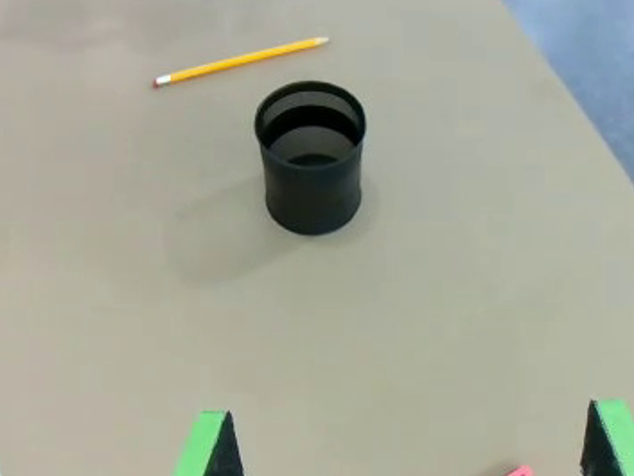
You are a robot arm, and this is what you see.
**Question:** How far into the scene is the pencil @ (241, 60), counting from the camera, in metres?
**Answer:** About 0.634 metres.

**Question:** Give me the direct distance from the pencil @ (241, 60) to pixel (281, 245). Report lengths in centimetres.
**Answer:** About 21.1 centimetres, straight-line.

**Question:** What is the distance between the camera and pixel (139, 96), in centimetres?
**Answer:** It's 62.1 centimetres away.

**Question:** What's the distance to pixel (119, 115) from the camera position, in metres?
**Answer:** Depth: 0.609 metres.

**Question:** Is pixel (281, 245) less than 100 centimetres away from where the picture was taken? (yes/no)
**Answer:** Yes

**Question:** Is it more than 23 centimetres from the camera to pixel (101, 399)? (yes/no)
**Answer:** Yes

